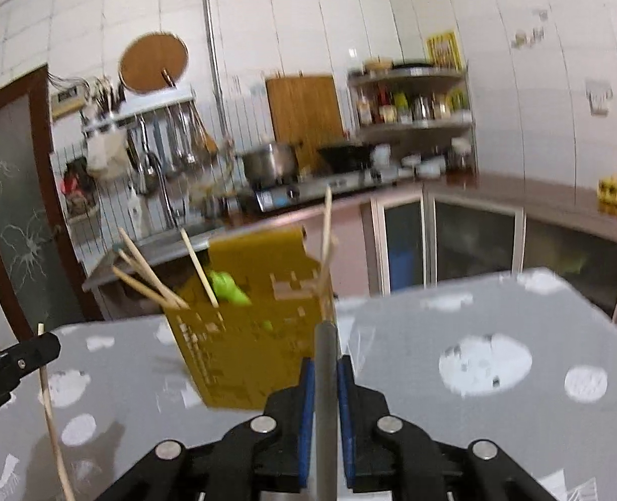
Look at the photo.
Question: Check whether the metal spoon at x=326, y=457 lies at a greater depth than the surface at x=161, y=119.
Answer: No.

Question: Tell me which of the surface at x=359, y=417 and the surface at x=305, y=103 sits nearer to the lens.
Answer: The surface at x=359, y=417.

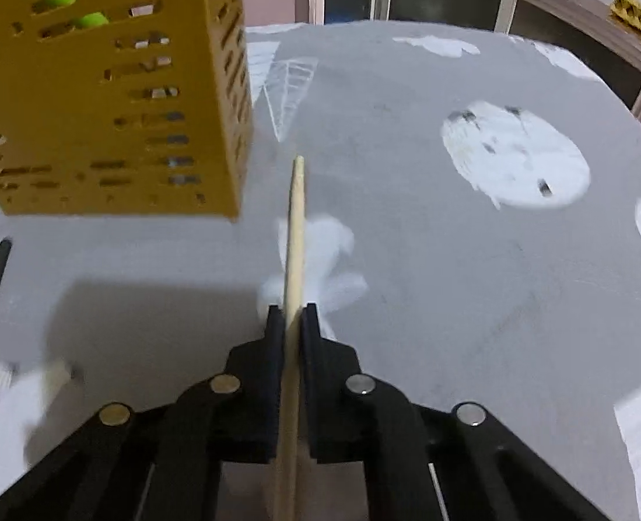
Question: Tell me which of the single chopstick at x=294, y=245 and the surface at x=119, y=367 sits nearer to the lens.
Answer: The surface at x=119, y=367.

